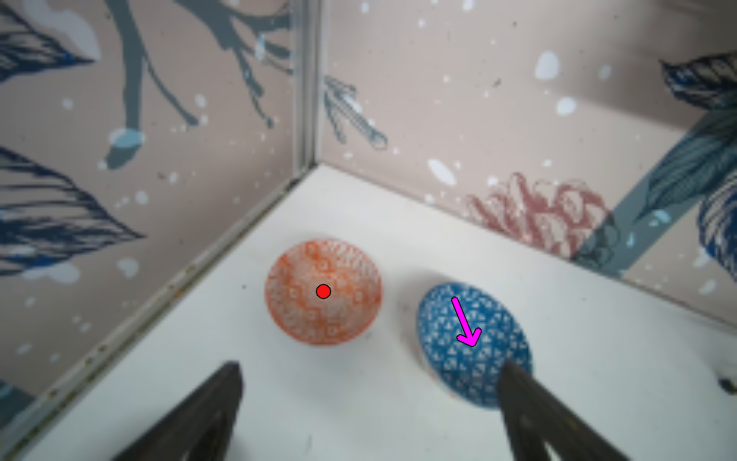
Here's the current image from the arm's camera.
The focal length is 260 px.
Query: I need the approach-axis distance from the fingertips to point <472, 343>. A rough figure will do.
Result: about 15 centimeters
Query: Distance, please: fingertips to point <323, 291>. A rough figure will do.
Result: about 22 centimeters
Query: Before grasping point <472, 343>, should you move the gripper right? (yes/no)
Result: yes
